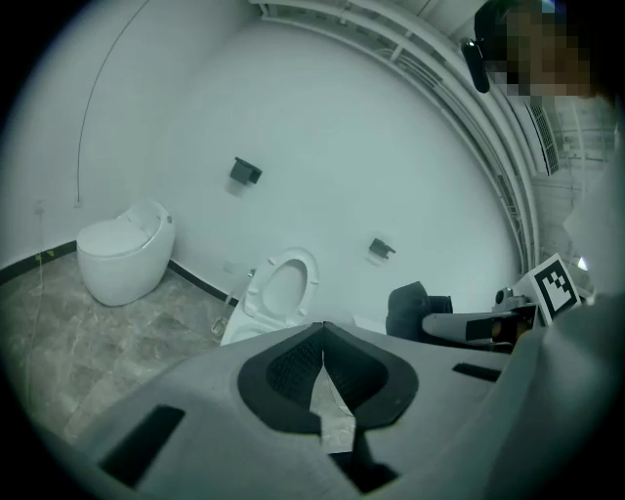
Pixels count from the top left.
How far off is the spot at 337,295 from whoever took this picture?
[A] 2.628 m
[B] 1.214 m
B
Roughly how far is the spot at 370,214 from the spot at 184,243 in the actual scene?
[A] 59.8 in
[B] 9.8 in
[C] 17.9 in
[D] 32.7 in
A
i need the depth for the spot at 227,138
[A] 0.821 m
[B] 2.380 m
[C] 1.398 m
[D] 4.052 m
A
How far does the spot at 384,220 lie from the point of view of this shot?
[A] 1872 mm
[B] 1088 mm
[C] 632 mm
B
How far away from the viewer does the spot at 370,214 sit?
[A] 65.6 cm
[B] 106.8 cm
B
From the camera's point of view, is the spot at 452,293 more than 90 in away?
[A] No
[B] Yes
A
